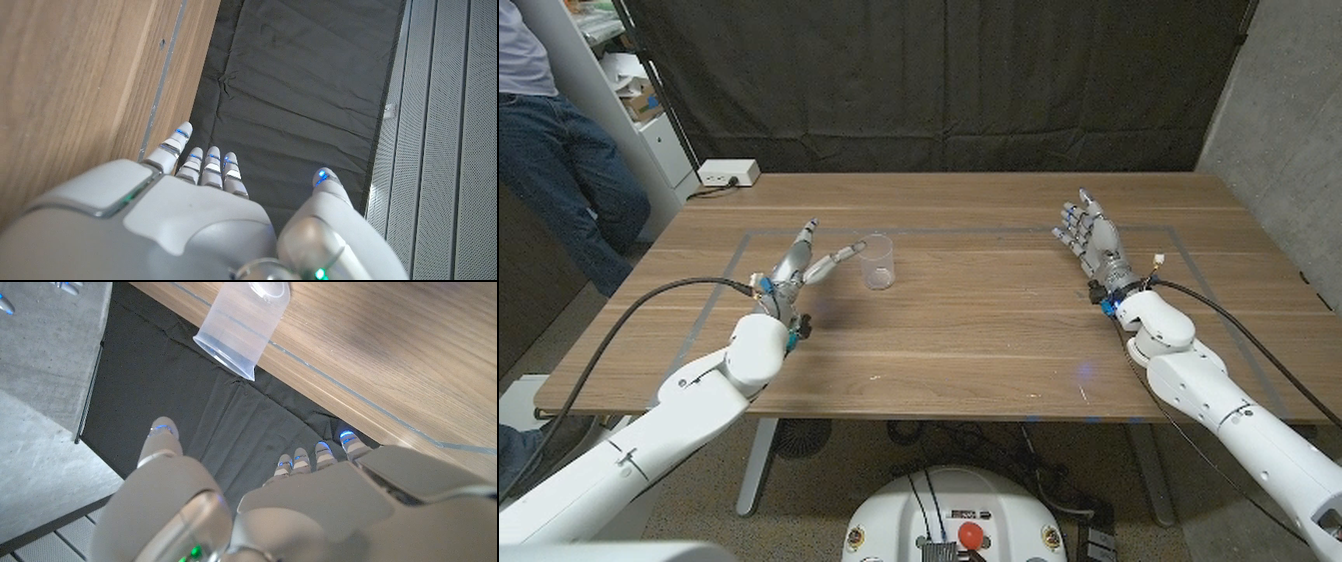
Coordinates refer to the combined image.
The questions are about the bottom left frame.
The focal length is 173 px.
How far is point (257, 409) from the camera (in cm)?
64.2
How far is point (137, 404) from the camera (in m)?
0.734
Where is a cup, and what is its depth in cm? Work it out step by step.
Location: (241, 324)
Edges: (212, 305), (272, 333)
Apparent size = sqrt((272 - 212)^2 + (333 - 305)^2) = 66 px
True size ≈ 6.4 cm
Distance = focal length * true size / apparent size = 173 * 6.4 / 66 = 16.8 cm
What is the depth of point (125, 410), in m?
0.752
